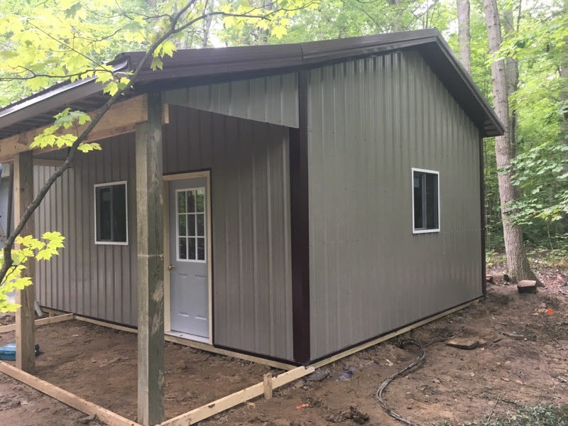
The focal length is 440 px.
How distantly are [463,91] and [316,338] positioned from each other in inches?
213

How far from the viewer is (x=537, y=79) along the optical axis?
9.87m

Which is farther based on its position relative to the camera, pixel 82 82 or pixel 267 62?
pixel 267 62

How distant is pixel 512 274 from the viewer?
1052 cm

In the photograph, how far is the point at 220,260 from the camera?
17.3 ft

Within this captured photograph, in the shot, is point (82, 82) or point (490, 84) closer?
point (82, 82)

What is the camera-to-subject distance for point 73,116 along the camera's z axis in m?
2.46

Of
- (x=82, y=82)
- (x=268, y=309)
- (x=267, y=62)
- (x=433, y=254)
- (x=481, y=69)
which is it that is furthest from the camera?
(x=481, y=69)

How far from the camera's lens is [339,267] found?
16.8 feet

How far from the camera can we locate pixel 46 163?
6.62 m

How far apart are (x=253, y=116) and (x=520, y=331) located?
5265 millimetres

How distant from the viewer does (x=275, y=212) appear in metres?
4.76

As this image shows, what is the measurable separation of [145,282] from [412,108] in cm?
502

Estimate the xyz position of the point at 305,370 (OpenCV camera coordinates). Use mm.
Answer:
(221, 1612, 4469)

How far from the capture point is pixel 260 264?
4.89m

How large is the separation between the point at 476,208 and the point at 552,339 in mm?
3060

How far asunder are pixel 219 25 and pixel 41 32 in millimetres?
16551

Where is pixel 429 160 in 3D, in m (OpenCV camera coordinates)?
(2.34, -0.84, 7.07)

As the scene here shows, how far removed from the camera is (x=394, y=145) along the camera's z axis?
6250 mm

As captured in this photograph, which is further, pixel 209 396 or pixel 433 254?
pixel 433 254

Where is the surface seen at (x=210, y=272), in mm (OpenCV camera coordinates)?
(-902, 737, 5375)

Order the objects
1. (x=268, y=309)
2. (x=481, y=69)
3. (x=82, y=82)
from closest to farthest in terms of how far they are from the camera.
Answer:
(x=82, y=82)
(x=268, y=309)
(x=481, y=69)

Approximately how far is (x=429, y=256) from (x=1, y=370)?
5.95 meters
